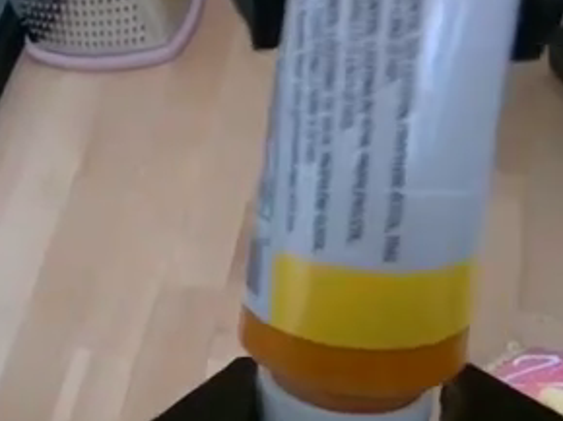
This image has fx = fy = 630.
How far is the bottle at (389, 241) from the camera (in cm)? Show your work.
Real size ≈ 3.1 cm
Edges: (253, 224), (475, 253)
Apparent size = √((475 − 253)² + (253 − 224)²) = 224 px
Depth = focal length × real size ÷ apparent size = 630 × 3.1 ÷ 224 = 8.7 cm
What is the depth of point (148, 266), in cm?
44.2
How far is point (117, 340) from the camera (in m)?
0.420
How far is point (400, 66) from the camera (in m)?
0.076
